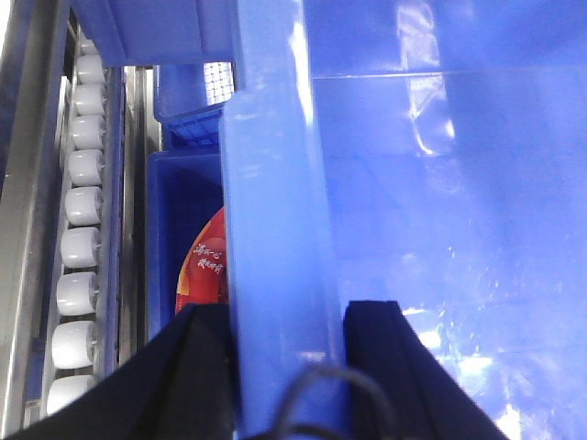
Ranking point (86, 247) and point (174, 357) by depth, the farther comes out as point (86, 247).
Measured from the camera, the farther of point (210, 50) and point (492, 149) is point (210, 50).
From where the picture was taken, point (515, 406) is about 26.2 centimetres away.
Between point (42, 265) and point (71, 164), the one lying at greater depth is point (71, 164).
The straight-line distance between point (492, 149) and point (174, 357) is 27.4 centimetres.
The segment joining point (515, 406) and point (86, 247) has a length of 31.9 centimetres.
